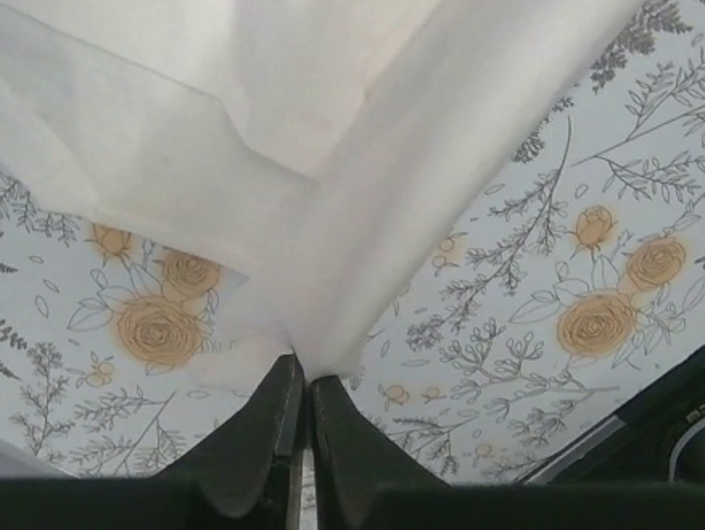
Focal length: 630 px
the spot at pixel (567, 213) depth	29 centimetres
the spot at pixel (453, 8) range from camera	24 centimetres
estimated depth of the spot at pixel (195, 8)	24 centimetres
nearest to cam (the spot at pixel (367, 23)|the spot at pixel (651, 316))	the spot at pixel (367, 23)
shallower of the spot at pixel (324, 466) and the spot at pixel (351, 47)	the spot at pixel (324, 466)
